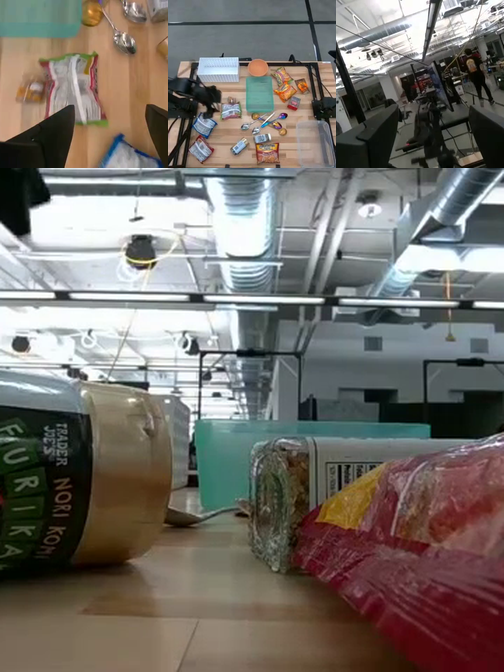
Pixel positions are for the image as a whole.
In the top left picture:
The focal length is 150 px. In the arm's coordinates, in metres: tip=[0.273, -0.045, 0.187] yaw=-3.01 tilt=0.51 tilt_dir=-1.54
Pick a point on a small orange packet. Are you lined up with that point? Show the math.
Small orange packet: at (32, 89)
Spot straight below the gripper: (99, 110)
Offset right in the picture ≈ -0.118 m
Offset up in the picture ≈ 0.037 m
Picture right, in the arm's axes = (cos(yaw), sin(yaw)) = (cos(-3.01), sin(-3.01)) = (-0.991, -0.131)
Picture up, in the arm's axes = (-sin(yaw), cos(yaw)) = (0.131, -0.991)
Move = offset right × picture right + offset up × picture up = -0.118 × (-0.991, -0.131) + 0.037 × (0.131, -0.991) = (0.122, -0.021) m
Target = tip + move = (0.273, -0.045) + (0.122, -0.021) = (0.395, -0.066) m
Length of the move = √(0.122² + (-0.021)²) = 0.124 m
Lined up (within 0.02 m)? 0.124 ≥ 0.02, so no
